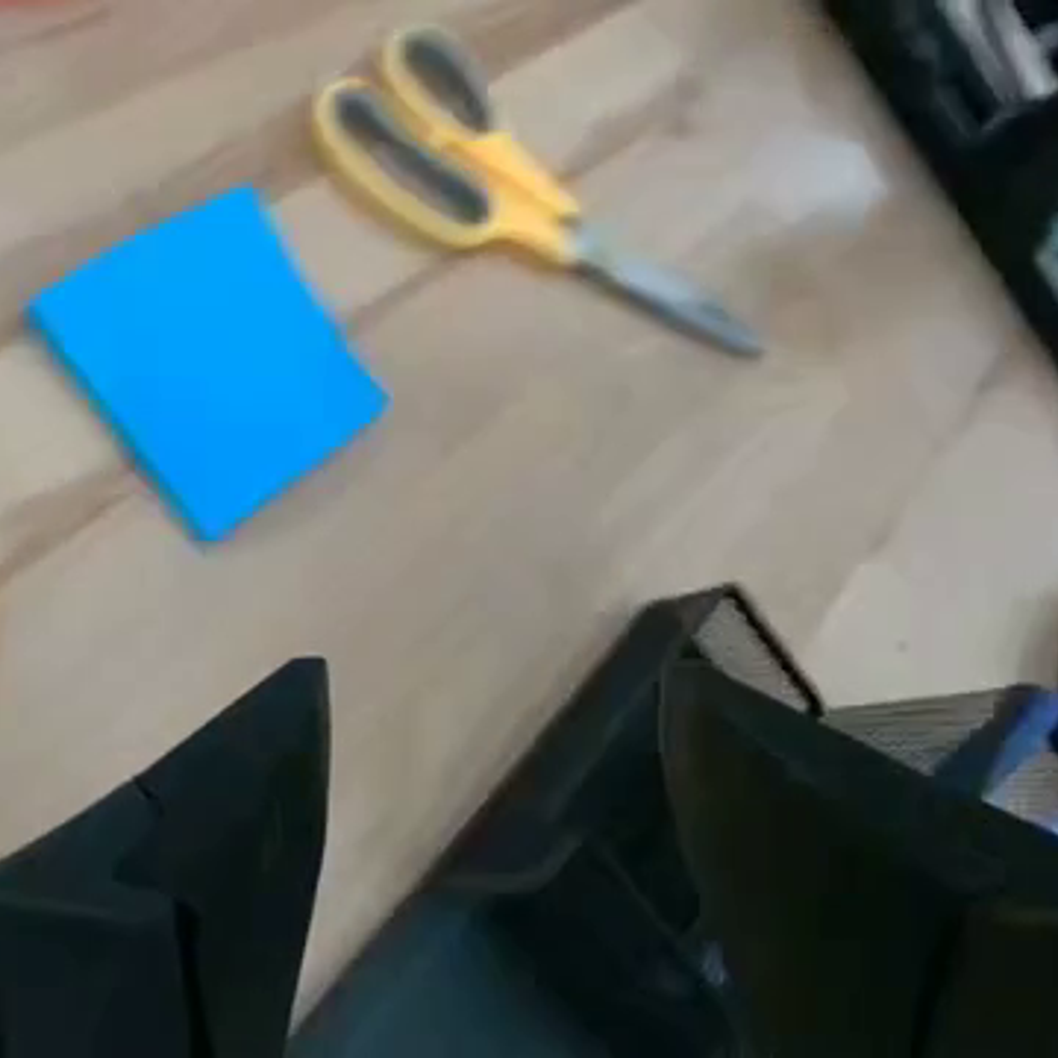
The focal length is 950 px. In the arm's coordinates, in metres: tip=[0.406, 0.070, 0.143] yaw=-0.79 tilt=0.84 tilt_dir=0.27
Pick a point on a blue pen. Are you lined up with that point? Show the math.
Blue pen: at (997, 733)
Going straight down, the gripper lands at: (154, 788)
Offset right in the image: about 0.186 m
Offset up in the image: about 0.013 m
Image right, in the arm's axes = (cos(yaw), sin(yaw)) = (cos(-0.79), sin(-0.79)) = (0.704, -0.710)
Image up, in the arm's axes = (-sin(yaw), cos(yaw)) = (0.710, 0.704)
Move = offset right * image right + offset up * image up = 0.186 * (0.704, -0.710) + 0.013 * (0.710, 0.704) = (0.140, -0.123) m
Target = tip + move = (0.406, 0.070) + (0.140, -0.123) = (0.546, -0.053) m
Length of the move = sqrt(0.140^2 + (-0.123)^2) = 0.186 m
Lined up (within 0.02 m)? 0.186 >= 0.02, so no
